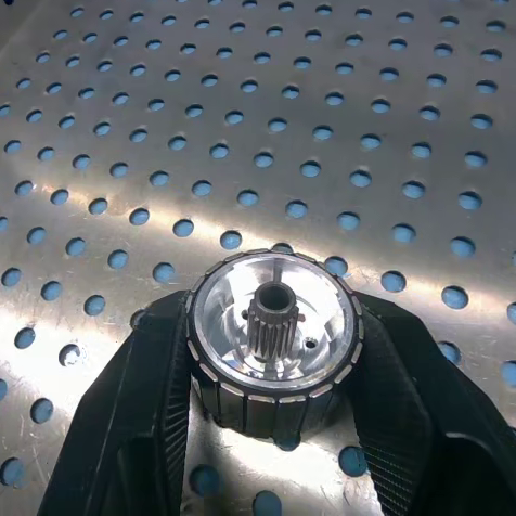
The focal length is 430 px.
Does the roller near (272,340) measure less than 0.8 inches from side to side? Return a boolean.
False
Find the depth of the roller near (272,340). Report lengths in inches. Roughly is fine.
~3 inches
